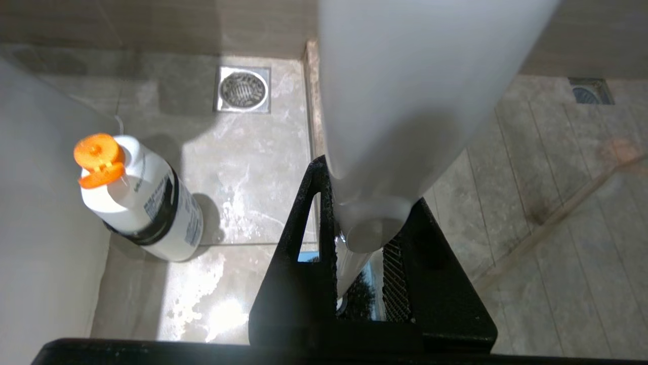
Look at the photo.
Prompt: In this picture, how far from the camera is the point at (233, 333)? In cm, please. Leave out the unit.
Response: 45.4

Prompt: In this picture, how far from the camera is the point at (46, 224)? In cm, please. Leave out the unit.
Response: 35.0

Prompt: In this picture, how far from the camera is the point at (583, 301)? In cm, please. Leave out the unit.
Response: 53.0

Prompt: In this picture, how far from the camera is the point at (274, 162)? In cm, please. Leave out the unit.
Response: 56.5

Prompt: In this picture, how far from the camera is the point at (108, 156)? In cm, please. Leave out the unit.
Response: 25.3

